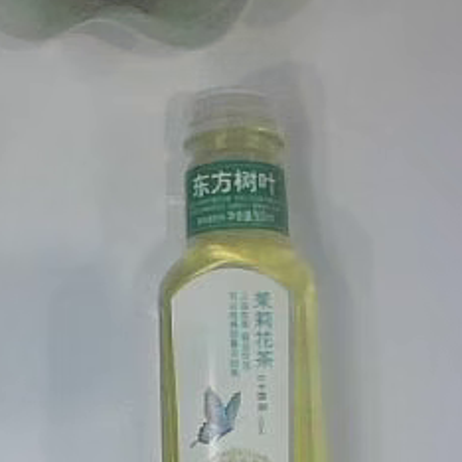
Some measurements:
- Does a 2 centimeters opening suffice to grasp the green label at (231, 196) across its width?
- No
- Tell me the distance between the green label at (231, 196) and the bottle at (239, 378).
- About 7.3 centimeters
